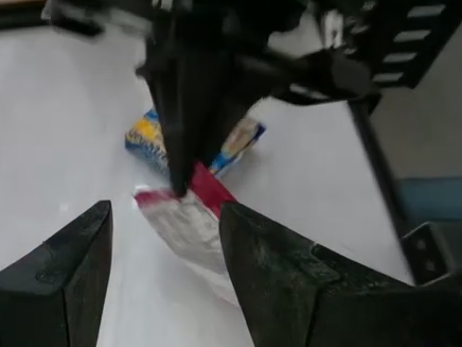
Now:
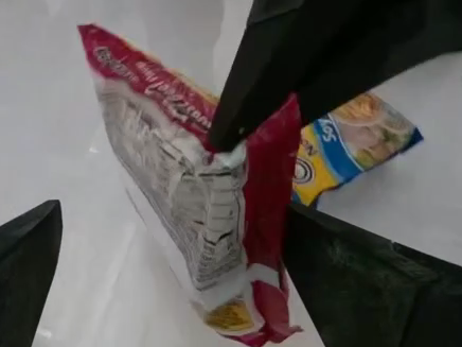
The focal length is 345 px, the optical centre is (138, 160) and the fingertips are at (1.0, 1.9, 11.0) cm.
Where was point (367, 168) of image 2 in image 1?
[233, 156]
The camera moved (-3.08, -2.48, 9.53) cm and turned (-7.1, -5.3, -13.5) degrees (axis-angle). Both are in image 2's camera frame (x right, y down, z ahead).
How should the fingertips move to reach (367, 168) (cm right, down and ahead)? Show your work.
In image 1: (233, 156)
Lens distortion: small
Corrected for the turn = (233, 156) rotated by (7.1, 5.3, 13.5) degrees = (272, 140)
Parallax in x = 272 - 367 = -95 px
Pixels from centre = 272 - 138 = 134 px
Depth = (focal length * move right - pixels from centre * move ahead) / parallax = (345 * (-3.08) - 134 * 9.53) / (-95) = (-1062.6 - 1277.02) / (-95) = -2339.62 / (-95) = 24.6 cm
Right of the camera ≈ 16.5 cm
Down from the camera ≈ 0.6 cm
Offset = (right, down, depth) - fingertips = (16.5, 0.6, 24.6) - (1.0, 1.9, 11.0) = (15.5, -1.3, 13.6) cm
Between the fingers? no
